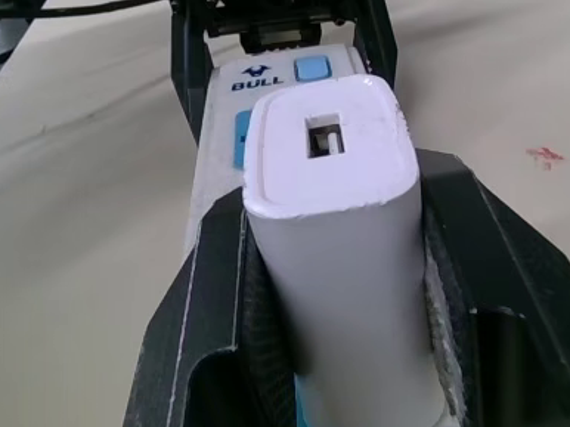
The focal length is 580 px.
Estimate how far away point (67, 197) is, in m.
0.245
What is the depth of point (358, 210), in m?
0.068
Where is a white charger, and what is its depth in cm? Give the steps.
Pixel: (332, 235)
Edge pixels: (271, 274), (422, 249)
Span in pixels = sqrt((422 - 271)^2 + (274 - 249)^2) = 153 px
Real span: about 2.0 cm
Distance = focal length * real span / span in pixels = 580 * 2.0 / 153 = 7.6 cm
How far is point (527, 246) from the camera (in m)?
0.066
